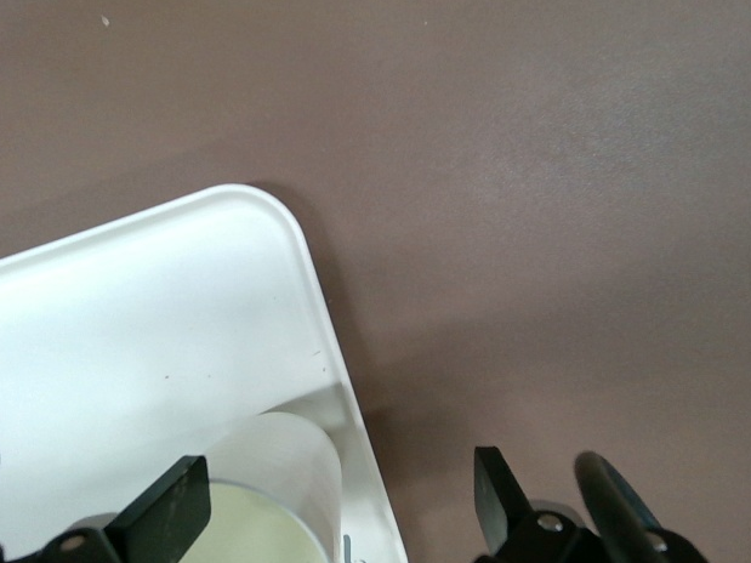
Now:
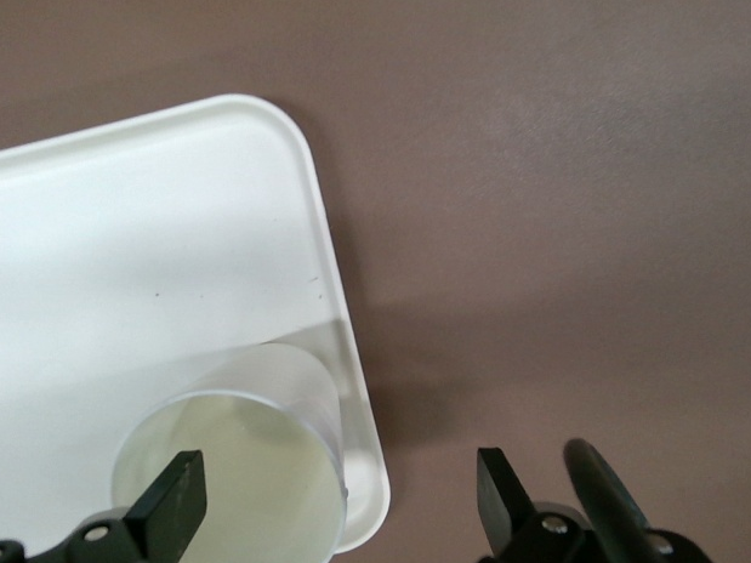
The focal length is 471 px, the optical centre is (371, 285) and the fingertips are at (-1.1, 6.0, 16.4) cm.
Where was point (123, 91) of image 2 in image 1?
[123, 188]
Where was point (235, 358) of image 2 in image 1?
[239, 429]
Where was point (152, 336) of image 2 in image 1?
[163, 415]
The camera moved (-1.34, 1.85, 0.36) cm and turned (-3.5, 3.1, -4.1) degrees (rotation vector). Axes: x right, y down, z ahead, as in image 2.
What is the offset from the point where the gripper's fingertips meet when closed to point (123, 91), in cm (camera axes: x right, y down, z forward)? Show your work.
Match in image 1: (123, 188)
Lens distortion: small
Corrected for the turn = (123, 188) rotated by (3.5, -3.1, 4.1) degrees = (94, 135)
Shift in y = 135 - 91 = 44 px
Pixels from centre = 135 - 285 = -150 px
Depth = (focal length × move down - pixels from centre × move ahead) / shift = (471 × 1.85 - (-150) × 0.36) / 44 = (871.35 - (-54)) / 44 = 925.35 / 44 = 21.0 cm
Right of the camera ≈ -11.2 cm
Down from the camera ≈ -8.8 cm
From the fingertips = (right, down, depth) - fingertips = (-11.2, -8.8, 21.0) - (-1.1, 6.0, 16.4) = (-10.1, -14.8, 4.6) cm
Would the fingertips close on that exact spot? no
